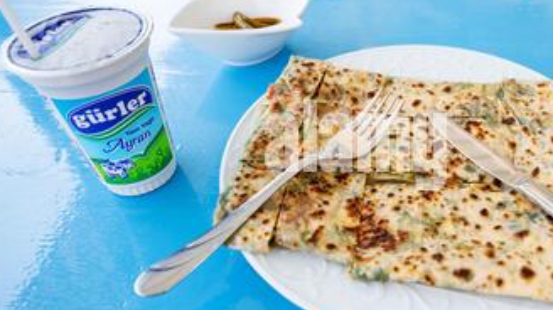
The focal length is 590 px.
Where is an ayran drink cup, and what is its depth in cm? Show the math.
Location: (102, 91)
Edge pixels: (58, 14), (155, 187)
Apparent span = sqrt((155 - 58)^2 + (187 - 14)^2) = 198 px
True span ≈ 11.7 cm
Depth = focal length * true span / apparent span = 590 * 11.7 / 198 = 34.9 cm
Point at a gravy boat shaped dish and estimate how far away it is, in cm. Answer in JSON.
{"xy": [250, 5], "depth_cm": 51.9}
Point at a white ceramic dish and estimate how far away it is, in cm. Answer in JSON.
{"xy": [402, 299], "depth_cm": 31.2}
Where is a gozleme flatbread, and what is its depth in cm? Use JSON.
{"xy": [445, 187], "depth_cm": 36.4}
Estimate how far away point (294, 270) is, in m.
0.33
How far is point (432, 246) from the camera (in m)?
0.33
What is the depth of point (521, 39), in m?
0.53
